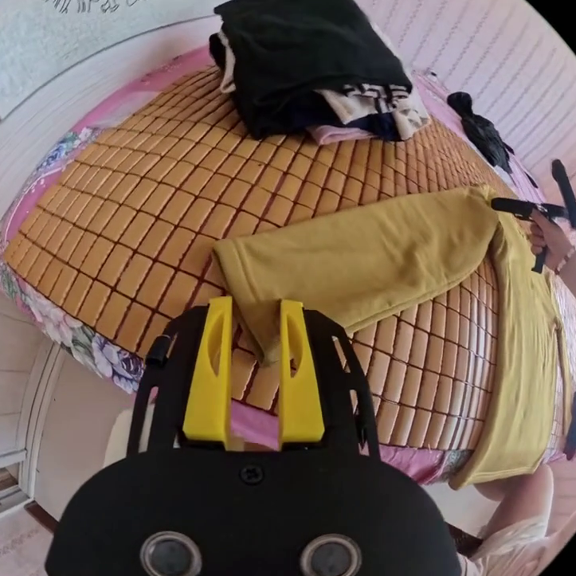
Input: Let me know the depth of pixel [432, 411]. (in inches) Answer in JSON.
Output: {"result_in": 9.0}
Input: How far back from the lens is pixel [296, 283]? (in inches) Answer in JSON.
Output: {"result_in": 8.8}
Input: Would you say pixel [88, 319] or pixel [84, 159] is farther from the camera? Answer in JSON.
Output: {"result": "pixel [84, 159]"}
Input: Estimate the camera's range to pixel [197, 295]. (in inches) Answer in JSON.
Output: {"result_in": 8.2}
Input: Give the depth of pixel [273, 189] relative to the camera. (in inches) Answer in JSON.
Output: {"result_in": 10.8}
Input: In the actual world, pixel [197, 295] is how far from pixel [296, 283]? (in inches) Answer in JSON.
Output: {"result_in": 3.9}
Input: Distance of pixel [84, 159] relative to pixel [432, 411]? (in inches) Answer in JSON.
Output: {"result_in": 24.7}
